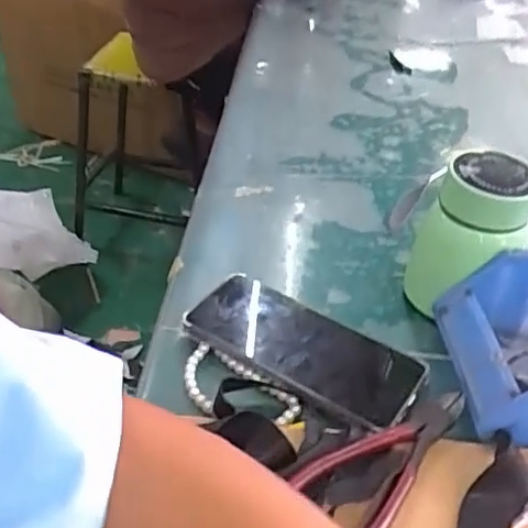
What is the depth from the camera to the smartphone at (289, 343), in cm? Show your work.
Edge pixels: (200, 301), (410, 406)
Physical size parallel to the image plane: about 16.4 cm
Size in pixels = sqrt((410 - 200)^2 + (406 - 301)^2) = 235 px
Focal length: about 640 px
Depth = focal length * physical size / size in pixels = 640 * 16.4 / 235 = 44.7 cm
